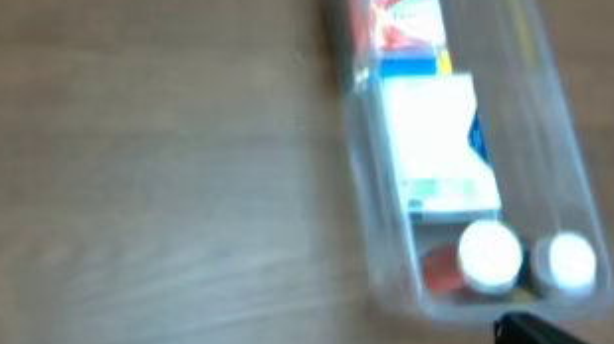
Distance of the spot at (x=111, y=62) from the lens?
Somewhere near 20.0 inches.
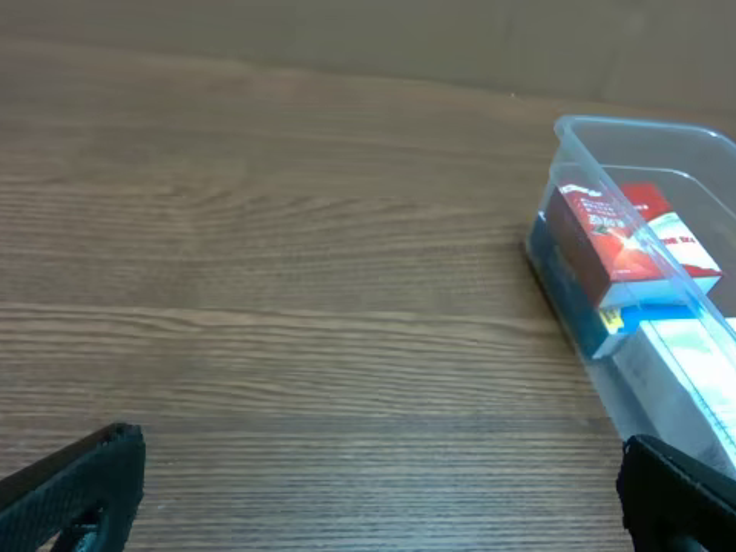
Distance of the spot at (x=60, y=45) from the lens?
Somewhere near 20.4 inches.
